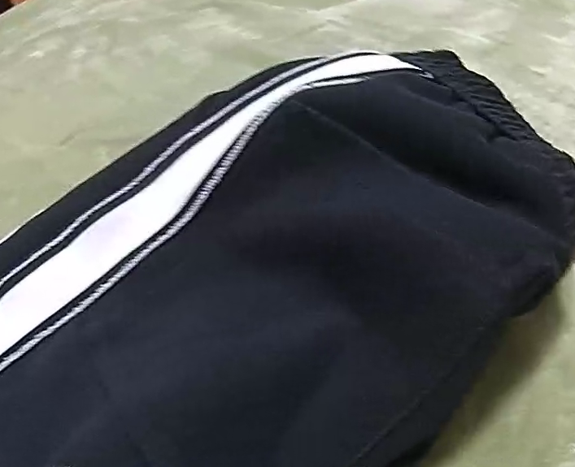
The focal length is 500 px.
Q: Find the distance between the green blanket at (54, 71) and the camera. A rough figure will do.
A: Roughly 23 inches from the viewpoint.
Q: Quick one: depth of the surface at (552, 248)? A rough figure will do.
A: Close to 8 inches.
Q: How far apart are the green blanket at (54, 71) and the surface at (290, 49) in real space, point to point? A rough figure will do.
A: approx 12 inches
Q: How far from the camera would you say the surface at (557, 294) is? A rough figure will do.
A: I'd say 9 inches.
Q: Where along the depth axis is the surface at (290, 49), counting from the camera? A rough figure will do.
A: I'd say 18 inches.
Q: Looking at this photo, what's the depth of the surface at (406, 164)? A rough figure will do.
A: Its depth is about 9 inches.
Q: How far does the camera sit from the surface at (77, 294)? A rough figure will do.
A: Roughly 10 inches.
